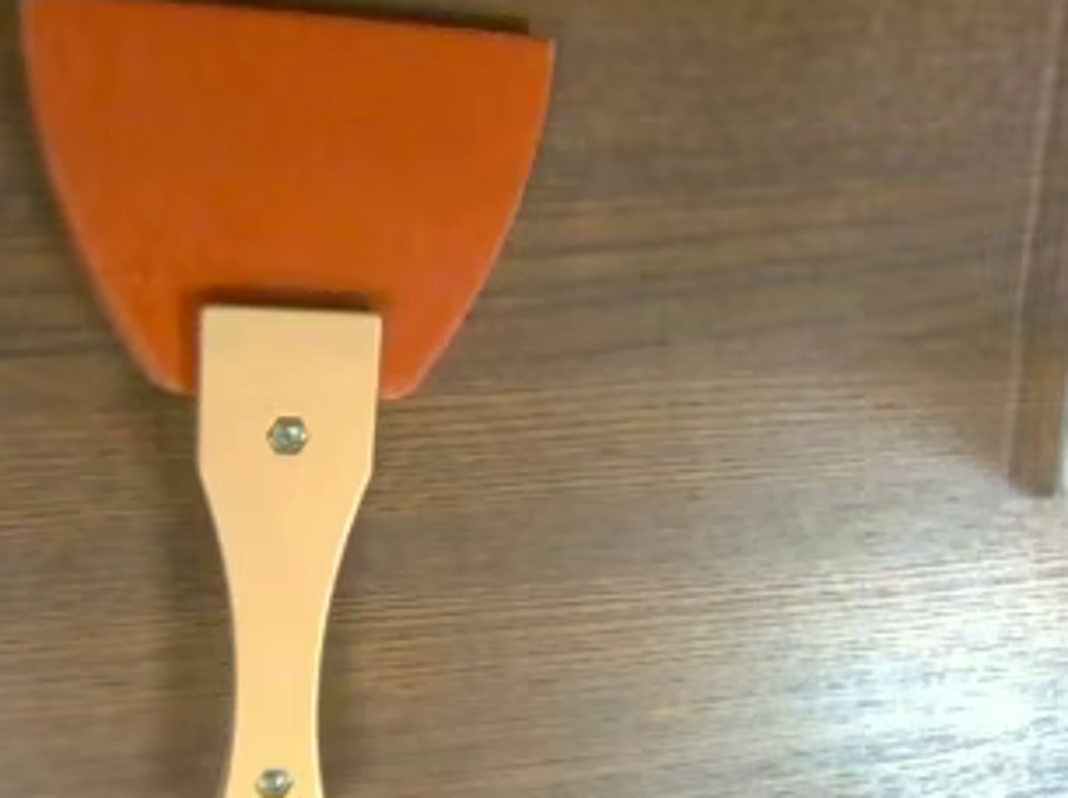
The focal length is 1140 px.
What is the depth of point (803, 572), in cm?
26.8
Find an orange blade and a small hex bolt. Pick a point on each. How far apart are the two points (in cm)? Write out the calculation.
Orange blade: at (288, 148), depth ≈ 21.0 cm
Small hex bolt: at (288, 435), depth ≈ 21.7 cm
Offset across the image ≈ 5.2 cm
Depth offset = 21.7 - 21.0 = 0.7 cm
Distance = √(offset across the image² + depth offset²) = √(5.2² + 0.7²) = 5.2 cm
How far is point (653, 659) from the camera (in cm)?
26.8
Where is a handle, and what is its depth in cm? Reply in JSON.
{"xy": [288, 358], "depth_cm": 21.3}
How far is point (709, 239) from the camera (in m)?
0.239
